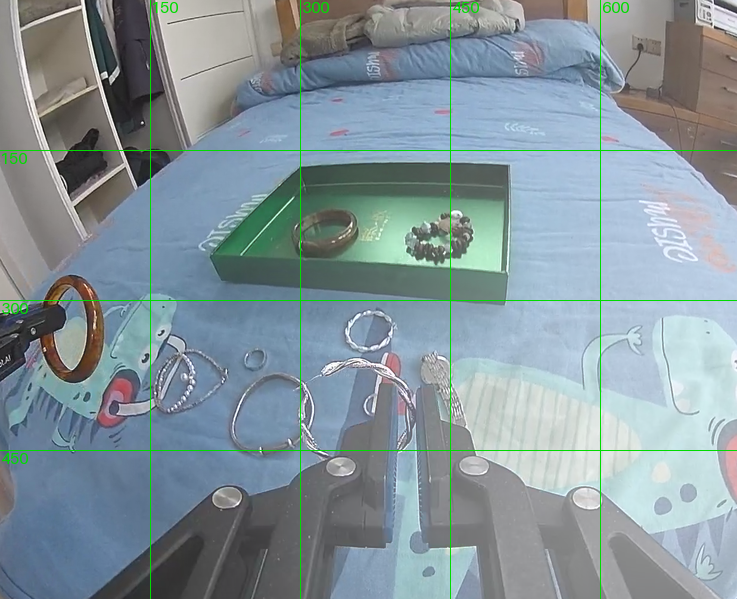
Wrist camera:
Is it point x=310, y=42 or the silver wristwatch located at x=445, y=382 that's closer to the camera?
The silver wristwatch located at x=445, y=382

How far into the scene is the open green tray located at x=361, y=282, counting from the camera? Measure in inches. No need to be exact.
Approximately 13 inches

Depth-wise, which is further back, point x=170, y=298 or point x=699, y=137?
Point x=699, y=137

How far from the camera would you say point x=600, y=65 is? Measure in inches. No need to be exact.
Approximately 37 inches

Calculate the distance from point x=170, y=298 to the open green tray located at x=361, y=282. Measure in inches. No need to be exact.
Approximately 10 inches

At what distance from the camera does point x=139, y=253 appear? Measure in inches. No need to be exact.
Approximately 20 inches

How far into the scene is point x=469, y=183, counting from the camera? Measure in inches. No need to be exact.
Approximately 18 inches

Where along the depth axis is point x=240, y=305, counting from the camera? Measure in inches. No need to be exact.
Approximately 14 inches

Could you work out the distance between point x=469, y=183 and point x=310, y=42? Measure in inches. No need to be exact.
Approximately 48 inches

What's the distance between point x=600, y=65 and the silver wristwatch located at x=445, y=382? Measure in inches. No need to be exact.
Approximately 55 inches

